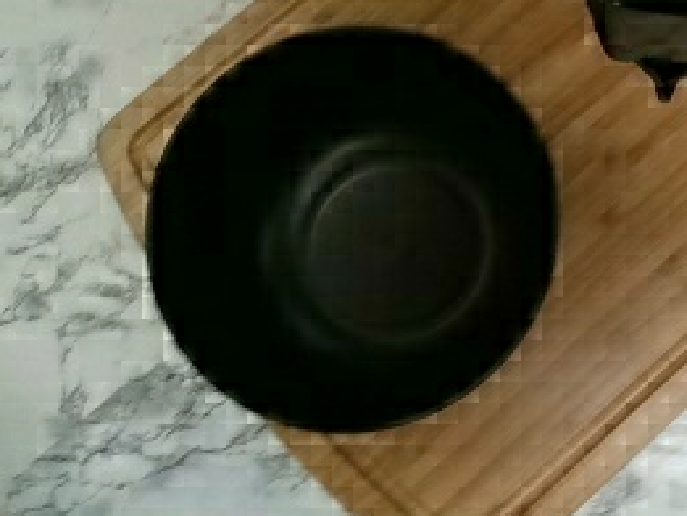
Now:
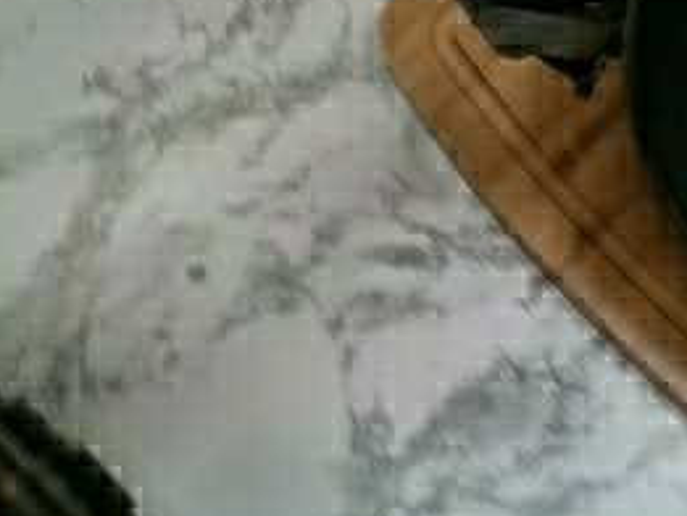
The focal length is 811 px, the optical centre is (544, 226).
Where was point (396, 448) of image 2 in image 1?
[85, 412]
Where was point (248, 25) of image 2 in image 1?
[39, 128]
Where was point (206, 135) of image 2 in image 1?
[3, 201]
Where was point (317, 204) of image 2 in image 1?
[62, 251]
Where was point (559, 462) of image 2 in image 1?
[183, 432]
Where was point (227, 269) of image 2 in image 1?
[3, 290]
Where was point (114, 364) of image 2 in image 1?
out of view
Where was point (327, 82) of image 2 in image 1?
[80, 170]
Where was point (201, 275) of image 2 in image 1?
out of view
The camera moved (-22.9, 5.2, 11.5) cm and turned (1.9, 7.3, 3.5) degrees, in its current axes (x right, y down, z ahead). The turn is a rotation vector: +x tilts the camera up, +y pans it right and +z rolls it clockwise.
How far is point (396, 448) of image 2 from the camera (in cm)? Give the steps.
In image 1: (85, 412)
Lens distortion: small
Corrected for the turn = (85, 412) rotated by (-1.9, -7.3, -3.5) degrees = (-53, 492)
Parallax in x = -53 - 396 = -449 px
Pixels from centre = -53 - 544 = -597 px
Depth = (focal length * move right - pixels from centre * move ahead) / parallax = (811 * (-22.9) - (-597) * 11.5) / (-449) = (-18571.9 - (-6865.5)) / (-449) = -11706.4 / (-449) = 26.1 cm
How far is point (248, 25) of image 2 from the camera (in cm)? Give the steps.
In image 1: (39, 128)
Lens distortion: small
Corrected for the turn = (39, 128) rotated by (-1.9, -7.3, -3.5) degrees = (-121, 184)
Parallax in x = -121 - 248 = -369 px
Pixels from centre = -121 - 544 = -665 px
Depth = (focal length * move right - pixels from centre * move ahead) / parallax = (811 * (-22.9) - (-665) * 11.5) / (-369) = (-18571.9 - (-7647.5)) / (-369) = -10924.4 / (-369) = 29.6 cm
